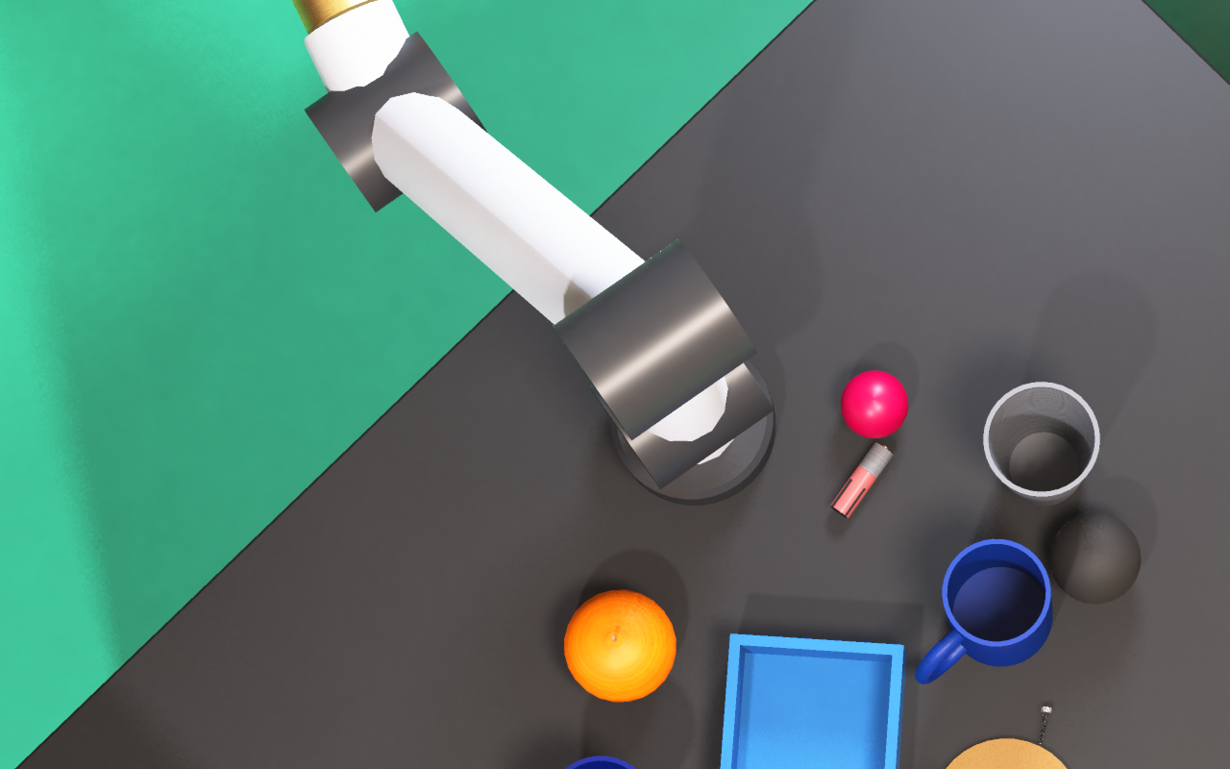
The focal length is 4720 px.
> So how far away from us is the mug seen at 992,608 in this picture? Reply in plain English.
The camera sees the mug seen at 992,608 at a depth of 2.96 m.
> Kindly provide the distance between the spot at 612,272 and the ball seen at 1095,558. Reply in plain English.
The actual distance between the spot at 612,272 and the ball seen at 1095,558 is close to 0.44 m.
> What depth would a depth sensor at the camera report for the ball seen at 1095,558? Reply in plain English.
Seen from the camera, the ball seen at 1095,558 lies at a depth of 2.91 m.
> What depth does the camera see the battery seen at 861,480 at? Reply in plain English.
The battery seen at 861,480 has a depth from the camera of 2.98 m.
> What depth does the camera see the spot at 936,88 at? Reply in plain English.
The z-distance from the camera to the spot at 936,88 is 3.03 m.
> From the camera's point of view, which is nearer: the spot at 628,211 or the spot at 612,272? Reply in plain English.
In the comparison between the spot at 628,211 and the spot at 612,272, the closer to the camera is the spot at 612,272.
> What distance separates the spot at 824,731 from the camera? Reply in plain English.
Seen from the camera, the spot at 824,731 lies at a depth of 2.96 m.
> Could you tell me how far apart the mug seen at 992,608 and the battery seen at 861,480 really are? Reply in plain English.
The real-world distance between the mug seen at 992,608 and the battery seen at 861,480 is approximately 0.12 m.
